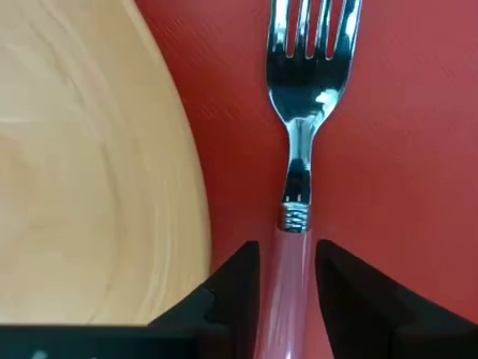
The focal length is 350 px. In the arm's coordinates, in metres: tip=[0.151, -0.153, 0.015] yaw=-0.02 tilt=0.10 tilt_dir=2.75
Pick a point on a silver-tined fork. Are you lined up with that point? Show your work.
Silver-tined fork: at (299, 74)
Spot straight below the gripper: (284, 249)
Offset right in the image ~ 0.002 m
Offset up in the image ~ 0.054 m
Image right, in the arm's axes = (cos(yaw), sin(yaw)) = (cos(-0.02), sin(-0.02)) = (1.000, -0.020)
Image up, in the arm's axes = (-sin(yaw), cos(yaw)) = (0.020, 1.000)
Move = offset right * image right + offset up * image up = 0.002 * (1.000, -0.020) + 0.054 * (0.020, 1.000) = (0.003, 0.054) m
Goal = tip + move = (0.151, -0.153) + (0.003, 0.054) = (0.154, -0.099) m
Distance to move = sqrt(0.003**2 + 0.054**2) = 0.054 m
Lined up (within 0.02 m)? 0.054 >= 0.02, so no
